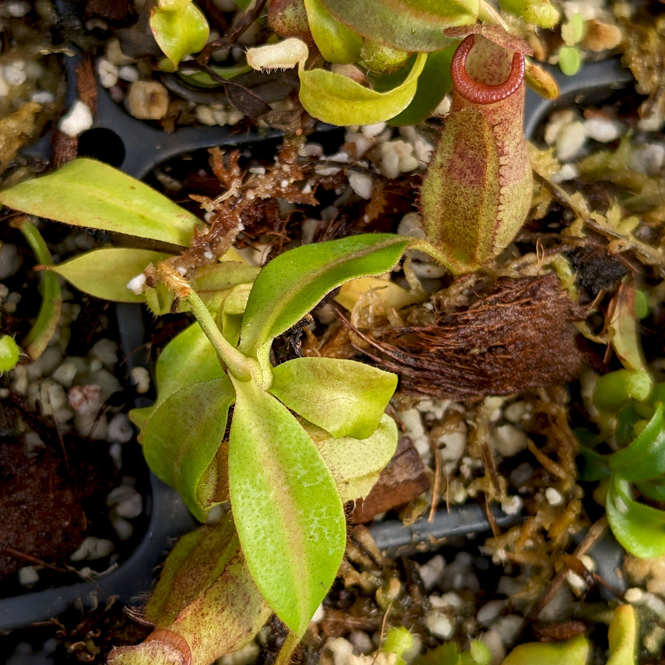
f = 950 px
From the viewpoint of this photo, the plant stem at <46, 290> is 5 inches away.
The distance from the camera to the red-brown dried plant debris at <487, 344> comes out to 5 inches.
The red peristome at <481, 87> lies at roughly 5 inches from the camera.
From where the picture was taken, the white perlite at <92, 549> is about 5 inches away.
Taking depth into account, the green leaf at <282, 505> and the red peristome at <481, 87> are 2 inches apart.
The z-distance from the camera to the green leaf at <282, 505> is 4 inches.
